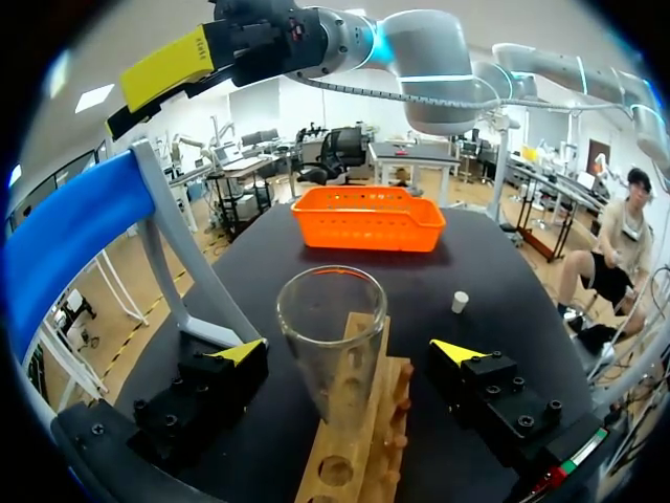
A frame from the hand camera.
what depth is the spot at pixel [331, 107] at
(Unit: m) Approximately 4.17 m.
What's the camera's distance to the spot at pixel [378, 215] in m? It's roughly 0.38 m from the lens.
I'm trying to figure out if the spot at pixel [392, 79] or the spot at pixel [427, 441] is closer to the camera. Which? It looks like the spot at pixel [427, 441] is nearer.
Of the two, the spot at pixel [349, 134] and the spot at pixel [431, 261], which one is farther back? The spot at pixel [349, 134] lies farther out.
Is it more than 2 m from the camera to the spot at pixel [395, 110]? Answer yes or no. yes
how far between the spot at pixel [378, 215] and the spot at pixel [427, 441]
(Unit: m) About 0.34 m.
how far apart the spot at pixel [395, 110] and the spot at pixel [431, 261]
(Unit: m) Roughly 5.01 m.
